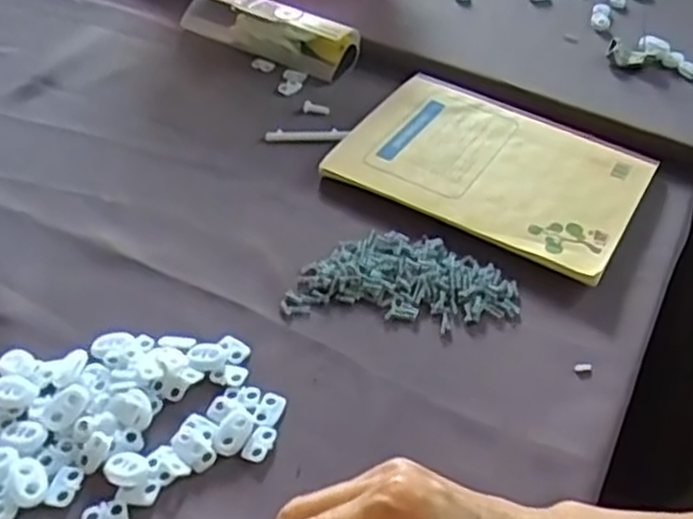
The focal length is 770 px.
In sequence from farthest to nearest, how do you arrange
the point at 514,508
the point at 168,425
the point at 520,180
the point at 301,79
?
1. the point at 301,79
2. the point at 520,180
3. the point at 168,425
4. the point at 514,508

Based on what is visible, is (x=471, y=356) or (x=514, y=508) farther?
(x=471, y=356)

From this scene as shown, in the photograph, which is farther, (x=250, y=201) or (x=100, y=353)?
(x=250, y=201)

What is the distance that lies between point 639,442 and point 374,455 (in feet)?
1.772

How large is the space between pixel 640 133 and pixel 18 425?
45.4 centimetres

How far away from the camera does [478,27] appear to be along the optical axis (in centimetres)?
70.3

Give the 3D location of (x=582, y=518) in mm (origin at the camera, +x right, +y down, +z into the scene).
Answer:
(103, 113, 336)

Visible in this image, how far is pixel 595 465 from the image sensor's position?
393 mm

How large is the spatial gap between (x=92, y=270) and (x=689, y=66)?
0.498 m

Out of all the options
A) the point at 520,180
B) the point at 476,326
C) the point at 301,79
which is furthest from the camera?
the point at 301,79

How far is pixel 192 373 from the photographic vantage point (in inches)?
17.12

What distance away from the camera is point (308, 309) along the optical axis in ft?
1.543

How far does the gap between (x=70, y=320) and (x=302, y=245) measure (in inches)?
5.33

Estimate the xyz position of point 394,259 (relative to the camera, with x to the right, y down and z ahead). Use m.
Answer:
(0.032, 0.000, 0.492)

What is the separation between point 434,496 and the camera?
12.54 inches

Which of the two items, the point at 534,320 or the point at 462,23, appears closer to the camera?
the point at 534,320

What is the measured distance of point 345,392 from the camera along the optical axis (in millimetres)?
429

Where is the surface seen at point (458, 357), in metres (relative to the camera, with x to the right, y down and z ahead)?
(0.065, 0.056, 0.447)

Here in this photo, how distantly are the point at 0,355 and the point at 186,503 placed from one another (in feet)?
0.445

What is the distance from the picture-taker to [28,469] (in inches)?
15.74

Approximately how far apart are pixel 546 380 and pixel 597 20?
1.371ft

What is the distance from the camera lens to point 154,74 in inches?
25.77

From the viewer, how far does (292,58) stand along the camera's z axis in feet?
2.149
